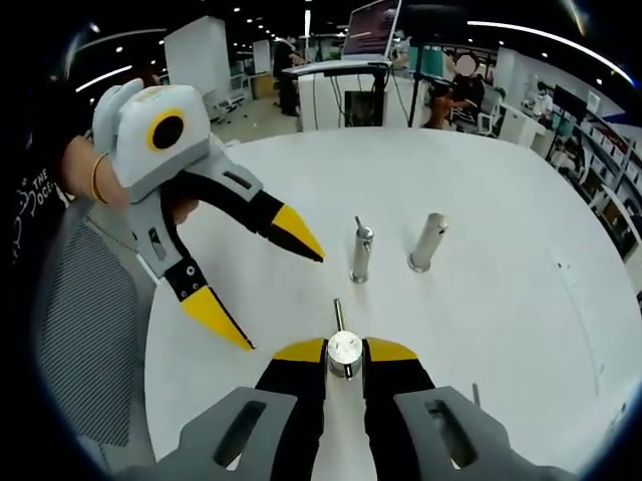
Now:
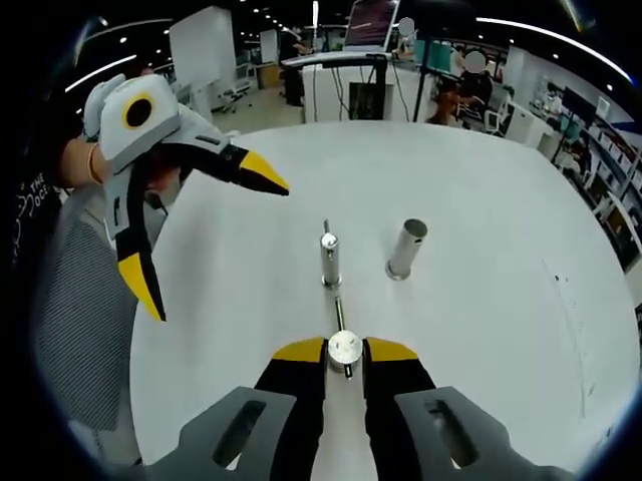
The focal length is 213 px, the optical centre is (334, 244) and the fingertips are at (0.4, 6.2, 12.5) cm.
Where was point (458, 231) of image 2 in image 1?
[468, 227]
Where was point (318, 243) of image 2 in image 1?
[353, 235]
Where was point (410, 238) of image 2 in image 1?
[434, 230]
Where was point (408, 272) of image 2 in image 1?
[429, 264]
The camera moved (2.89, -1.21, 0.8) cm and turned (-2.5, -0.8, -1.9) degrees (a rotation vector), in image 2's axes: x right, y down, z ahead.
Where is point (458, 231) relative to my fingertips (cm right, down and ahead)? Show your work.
In image 1: (468, 227)
Lens distortion: too large to triangulate
Estimated depth ~ 23.9 cm
Right of the camera ~ 15.9 cm
Down from the camera ~ -1.6 cm
From the fingertips = (right, down, depth) - fingertips = (15.9, -1.6, 23.9) - (0.4, 6.2, 12.5) = (15.5, -7.8, 11.4) cm
Between the fingers? no
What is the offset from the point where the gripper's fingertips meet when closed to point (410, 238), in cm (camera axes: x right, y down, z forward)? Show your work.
In image 1: (434, 230)
Lens distortion: too large to triangulate
Estimated depth ~ 15.7 cm
Right of the camera ~ 5.8 cm
Down from the camera ~ -0.5 cm
From the fingertips = (right, down, depth) - fingertips = (5.8, -0.5, 15.7) - (0.4, 6.2, 12.5) = (5.4, -6.7, 3.2) cm
Between the fingers? no
